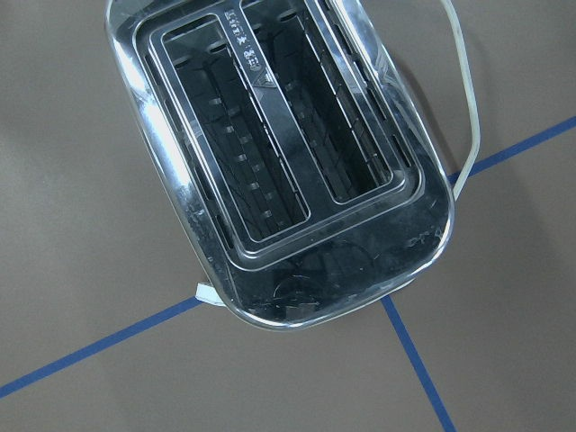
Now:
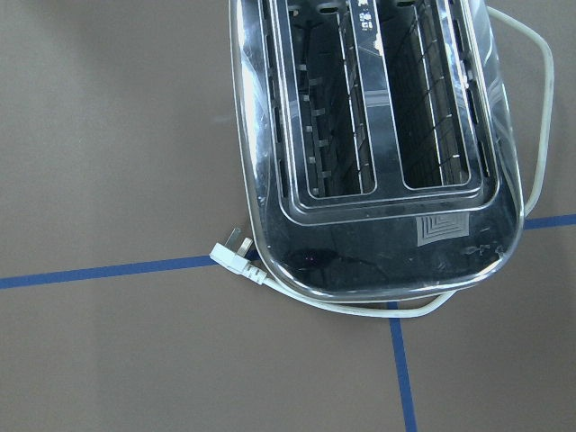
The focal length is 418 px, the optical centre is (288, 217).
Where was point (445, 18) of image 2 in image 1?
[325, 29]
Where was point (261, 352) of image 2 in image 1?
[273, 366]
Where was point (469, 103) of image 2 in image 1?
[372, 102]
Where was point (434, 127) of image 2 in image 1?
[351, 128]
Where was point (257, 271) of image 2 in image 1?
hidden
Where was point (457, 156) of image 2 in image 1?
[376, 155]
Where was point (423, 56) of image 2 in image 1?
[320, 63]
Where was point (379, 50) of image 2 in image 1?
[272, 82]
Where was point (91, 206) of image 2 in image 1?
[71, 287]
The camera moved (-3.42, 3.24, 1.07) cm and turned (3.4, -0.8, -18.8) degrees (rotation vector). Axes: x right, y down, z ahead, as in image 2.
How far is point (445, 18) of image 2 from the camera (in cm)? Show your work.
Match in image 1: (325, 29)
Lens distortion: small
Corrected for the turn = (325, 29) rotated by (-3.4, 0.8, 18.8) degrees = (383, 79)
Parallax in x = 383 - 445 = -62 px
Pixels from centre = 383 - 288 = 95 px
Depth = (focal length · move right - pixels from centre · move ahead) / parallax = (418 · (-3.42) - 95 · 1.07) / (-62) = (-1429.56 - 101.65) / (-62) = -1531.21 / (-62) = 24.7 cm
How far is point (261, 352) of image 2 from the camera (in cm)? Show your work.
Match in image 1: (273, 366)
Lens distortion: small
Corrected for the turn = (273, 366) rotated by (-3.4, 0.8, 18.8) degrees = (226, 382)
Parallax in x = 226 - 261 = -35 px
Pixels from centre = 226 - 288 = -62 px
Depth = (focal length · move right - pixels from centre · move ahead) / parallax = (418 · (-3.42) - (-62) · 1.07) / (-35) = (-1429.56 - (-66.34)) / (-35) = -1363.22 / (-35) = 38.9 cm
